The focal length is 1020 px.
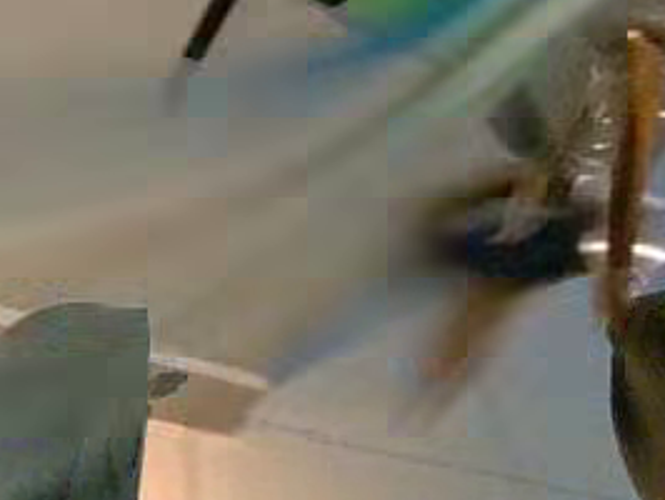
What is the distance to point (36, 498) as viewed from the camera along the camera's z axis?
0.222 feet

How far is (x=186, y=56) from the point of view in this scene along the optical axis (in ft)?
2.75

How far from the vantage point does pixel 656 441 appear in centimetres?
9.2

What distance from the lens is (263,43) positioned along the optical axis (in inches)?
33.05

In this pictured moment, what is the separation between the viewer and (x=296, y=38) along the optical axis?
2.752ft

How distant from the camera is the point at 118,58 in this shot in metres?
0.83

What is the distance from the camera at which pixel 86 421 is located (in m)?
0.07

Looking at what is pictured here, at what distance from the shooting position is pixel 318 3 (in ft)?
2.69

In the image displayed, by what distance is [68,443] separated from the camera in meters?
0.07
